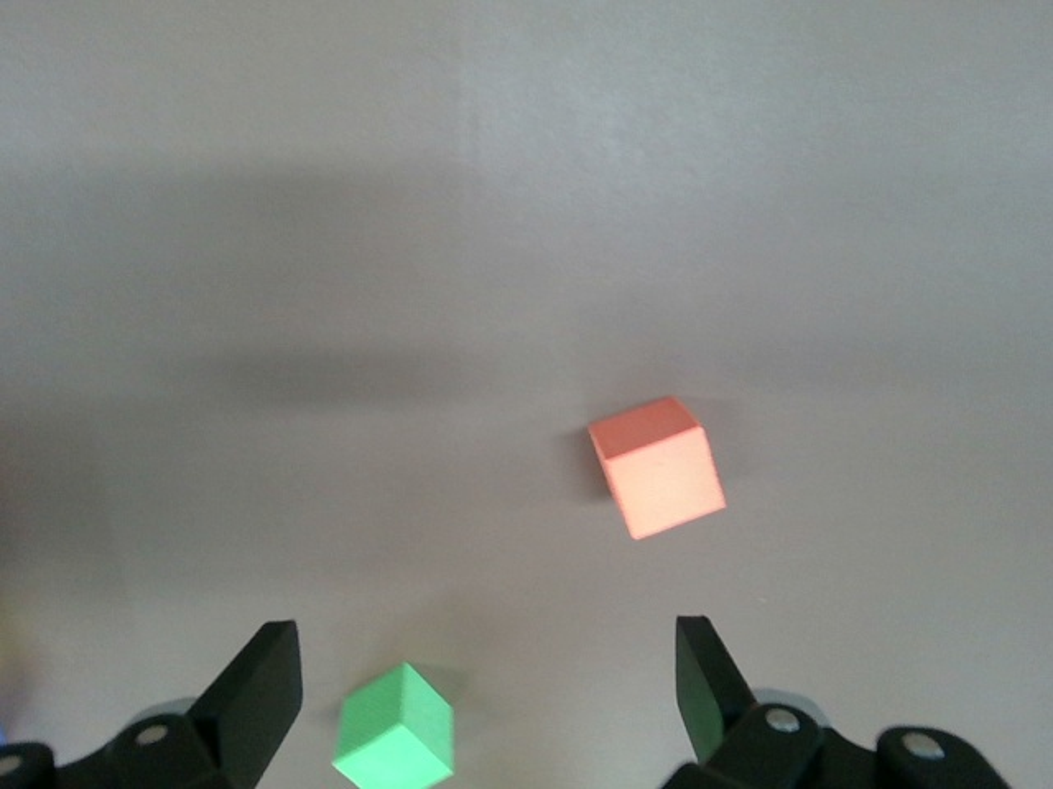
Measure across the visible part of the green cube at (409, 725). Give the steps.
Actual span ≈ 8.5 cm
Edge pixels: (339, 725), (453, 725)
Span in the image = 453 − 339 = 114 px
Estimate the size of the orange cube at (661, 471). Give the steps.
Actual span ≈ 8.2 cm
Edge pixels: (637, 406), (681, 523)
Span in the image = √((681 − 637)² + (523 − 406)²) = 125 px
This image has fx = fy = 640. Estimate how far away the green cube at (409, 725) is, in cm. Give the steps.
Distance = focal length × actual span ÷ span in the image = 640 × 8.5 ÷ 114 = 47.7 cm
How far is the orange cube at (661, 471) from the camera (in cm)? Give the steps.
Distance = focal length × actual span ÷ span in the image = 640 × 8.2 ÷ 125 = 42.0 cm
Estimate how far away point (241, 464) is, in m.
0.417
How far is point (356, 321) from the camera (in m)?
0.394
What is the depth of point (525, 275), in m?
0.396
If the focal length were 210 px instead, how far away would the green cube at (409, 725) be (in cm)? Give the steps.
Distance = focal length × actual span ÷ span in the image = 210 × 8.5 ÷ 114 = 15.7 cm
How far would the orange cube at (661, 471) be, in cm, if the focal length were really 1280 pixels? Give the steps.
Distance = focal length × actual span ÷ span in the image = 1280 × 8.2 ÷ 125 = 84.0 cm
